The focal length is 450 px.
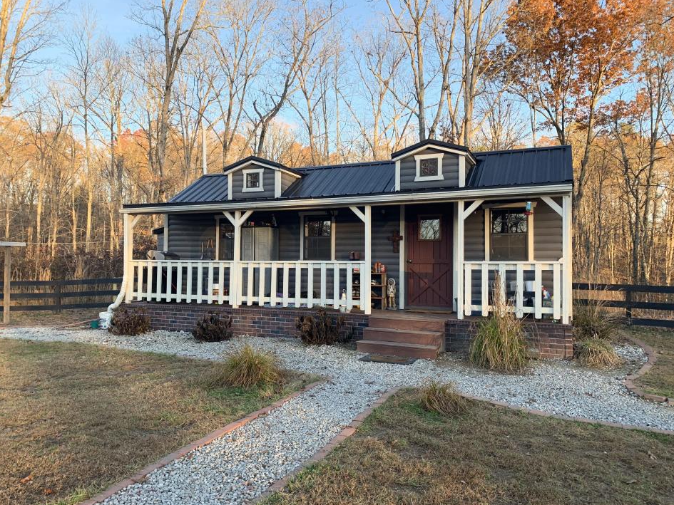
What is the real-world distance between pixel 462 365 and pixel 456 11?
50.9ft

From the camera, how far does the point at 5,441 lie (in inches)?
145

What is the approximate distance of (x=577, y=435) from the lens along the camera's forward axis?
4052 millimetres

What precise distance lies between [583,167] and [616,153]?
19.6 ft

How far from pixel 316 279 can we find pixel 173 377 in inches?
200

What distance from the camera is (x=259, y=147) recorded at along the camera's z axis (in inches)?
873

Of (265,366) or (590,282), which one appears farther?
(590,282)

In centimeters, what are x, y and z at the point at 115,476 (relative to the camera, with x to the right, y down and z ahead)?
(-154, 156, 312)

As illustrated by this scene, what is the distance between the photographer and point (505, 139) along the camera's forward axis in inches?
834

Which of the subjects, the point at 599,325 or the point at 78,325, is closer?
the point at 599,325

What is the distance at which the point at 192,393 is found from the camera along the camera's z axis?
16.8 ft

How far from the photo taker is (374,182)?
1018cm

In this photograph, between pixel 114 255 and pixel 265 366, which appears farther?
pixel 114 255

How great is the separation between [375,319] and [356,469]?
4.85 m

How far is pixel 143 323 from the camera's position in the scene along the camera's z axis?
9.18 meters

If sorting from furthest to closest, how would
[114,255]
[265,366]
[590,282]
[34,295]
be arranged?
[114,255] > [34,295] > [590,282] > [265,366]

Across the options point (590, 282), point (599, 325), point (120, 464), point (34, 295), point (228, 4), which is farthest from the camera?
point (228, 4)

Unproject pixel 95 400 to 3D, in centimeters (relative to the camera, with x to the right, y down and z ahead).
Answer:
(-259, 159, 482)

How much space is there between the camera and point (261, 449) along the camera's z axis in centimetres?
367

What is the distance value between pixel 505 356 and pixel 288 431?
3609 mm

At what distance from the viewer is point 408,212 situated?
32.1 ft

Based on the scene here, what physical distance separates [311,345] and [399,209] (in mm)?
3668

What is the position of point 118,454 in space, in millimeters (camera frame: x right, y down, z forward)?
(-1701, 1569, 3493)
